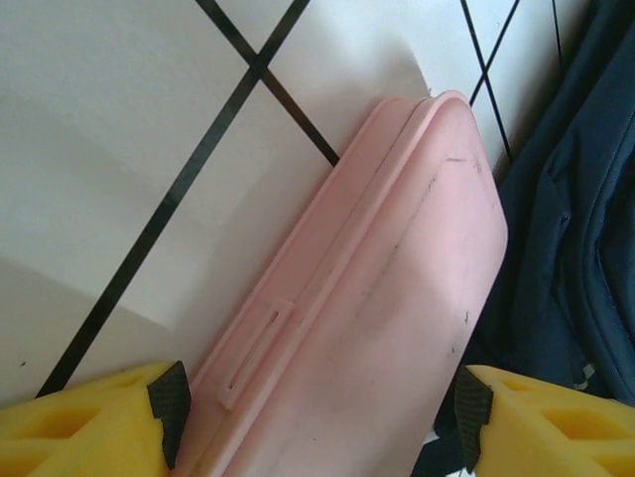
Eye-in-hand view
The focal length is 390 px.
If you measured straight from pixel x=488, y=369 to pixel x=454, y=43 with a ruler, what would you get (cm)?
Roughly 14cm
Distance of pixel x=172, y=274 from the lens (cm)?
Roughly 9cm
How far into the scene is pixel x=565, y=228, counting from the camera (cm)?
Roughly 19cm
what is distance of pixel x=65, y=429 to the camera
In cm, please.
Roughly 7cm
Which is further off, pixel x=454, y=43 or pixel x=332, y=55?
Pixel x=454, y=43
